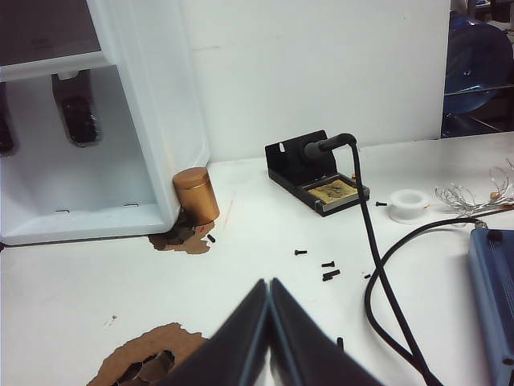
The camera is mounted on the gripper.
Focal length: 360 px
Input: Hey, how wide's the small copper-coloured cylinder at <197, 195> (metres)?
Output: 0.046m
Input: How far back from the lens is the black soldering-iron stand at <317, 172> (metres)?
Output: 0.535m
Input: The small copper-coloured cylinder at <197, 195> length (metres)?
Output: 0.077m
